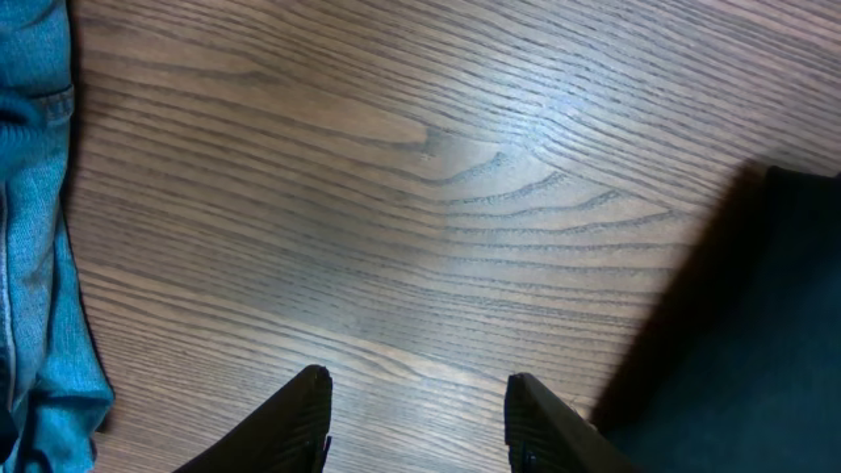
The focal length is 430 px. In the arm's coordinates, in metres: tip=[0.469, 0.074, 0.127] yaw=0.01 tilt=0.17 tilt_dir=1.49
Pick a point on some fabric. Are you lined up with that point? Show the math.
Fabric: pixel (57, 396)
Where the gripper would land: (416, 229)
Offset right in the picture ≈ -0.205 m
Offset up in the picture ≈ -0.100 m
Picture right, in the arm's axes = (cos(yaw), sin(yaw)) = (cos(0.01), sin(0.01)) = (1.000, 0.010)
Picture up, in the arm's axes = (-sin(yaw), cos(yaw)) = (-0.010, 1.000)
Move = offset right · picture right + offset up · picture up = -0.205 · (1.000, 0.010) + (-0.100) · (-0.010, 1.000) = (-0.204, -0.102) m
Target = tip + move = (0.469, 0.074) + (-0.204, -0.102) = (0.265, -0.028) m
Length of the move = √((-0.204)² + (-0.102)²) = 0.228 m
Lined up (within 0.02 m)? 0.228 ≥ 0.02, so no
